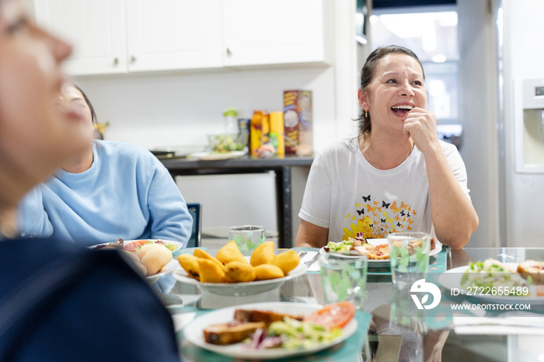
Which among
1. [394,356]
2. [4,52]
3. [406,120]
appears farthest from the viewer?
[406,120]

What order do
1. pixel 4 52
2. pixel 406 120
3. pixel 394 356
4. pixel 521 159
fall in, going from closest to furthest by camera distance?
pixel 4 52 → pixel 394 356 → pixel 406 120 → pixel 521 159

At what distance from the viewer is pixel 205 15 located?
133 inches

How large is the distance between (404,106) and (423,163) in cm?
20

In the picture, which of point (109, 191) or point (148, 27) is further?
point (148, 27)

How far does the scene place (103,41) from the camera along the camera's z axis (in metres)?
3.57

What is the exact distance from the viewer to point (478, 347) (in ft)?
2.65

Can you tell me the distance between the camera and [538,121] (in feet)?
9.04

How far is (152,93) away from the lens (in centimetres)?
384

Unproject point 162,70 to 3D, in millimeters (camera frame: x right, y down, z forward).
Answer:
(-721, -732, 3523)

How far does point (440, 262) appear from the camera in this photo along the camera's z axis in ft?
4.15

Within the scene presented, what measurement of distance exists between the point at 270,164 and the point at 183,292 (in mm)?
2035

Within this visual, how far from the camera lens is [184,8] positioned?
11.2ft

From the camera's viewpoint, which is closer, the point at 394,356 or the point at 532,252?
the point at 394,356

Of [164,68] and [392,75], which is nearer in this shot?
[392,75]

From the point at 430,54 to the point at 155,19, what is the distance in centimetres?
367

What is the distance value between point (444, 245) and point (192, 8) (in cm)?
246

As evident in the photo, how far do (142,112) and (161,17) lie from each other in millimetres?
730

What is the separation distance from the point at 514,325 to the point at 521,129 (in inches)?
84.1

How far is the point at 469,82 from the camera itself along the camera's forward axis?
180 inches

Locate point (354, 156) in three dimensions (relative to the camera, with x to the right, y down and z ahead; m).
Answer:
(0.29, -0.09, 1.87)

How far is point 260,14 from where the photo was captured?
3.31 metres

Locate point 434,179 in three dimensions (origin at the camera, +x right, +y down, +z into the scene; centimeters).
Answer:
(50, -1, 162)
